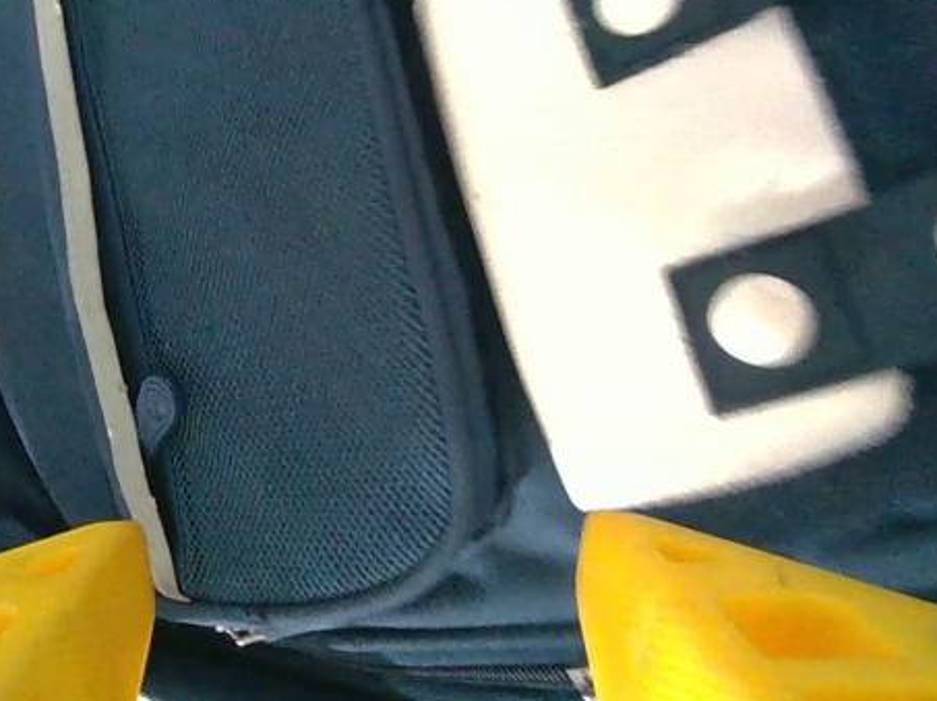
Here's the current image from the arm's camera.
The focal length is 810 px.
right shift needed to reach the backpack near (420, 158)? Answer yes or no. Yes
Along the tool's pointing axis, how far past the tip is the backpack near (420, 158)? I'd say 8.2 centimetres.
